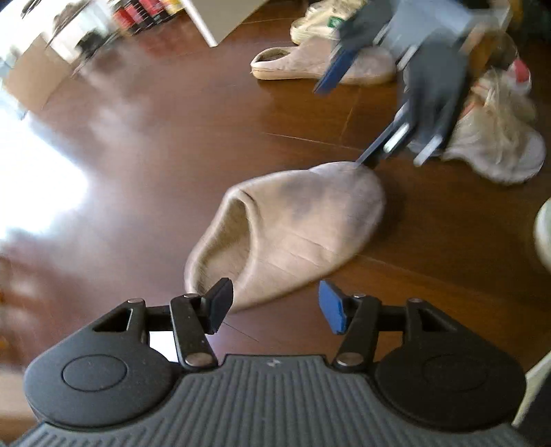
How far are the point at [289, 326] and the point at [135, 195] from each other, in cm? Format: JSON
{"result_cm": 38}
Could you figure out which of the point at [195, 343] and the point at [403, 39] is farther away? Format: JSON
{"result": "point at [403, 39]"}
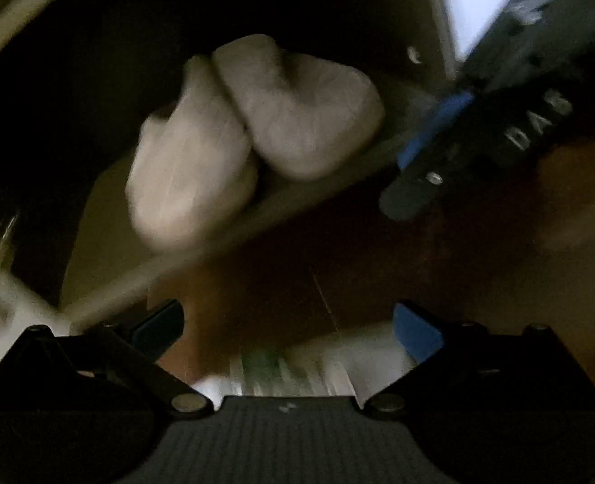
How far are the point at [321, 467] and the point at [158, 395] from each other, in cm? Format: JSON
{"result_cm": 4}
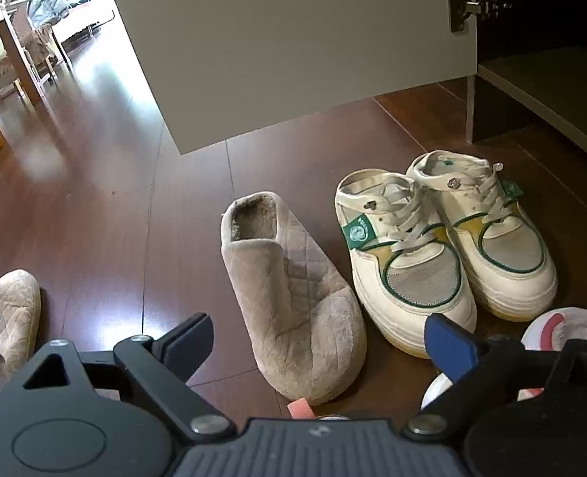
How far are the point at [490, 138] and the point at [536, 313] from each other, in cm? Format: JSON
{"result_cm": 32}
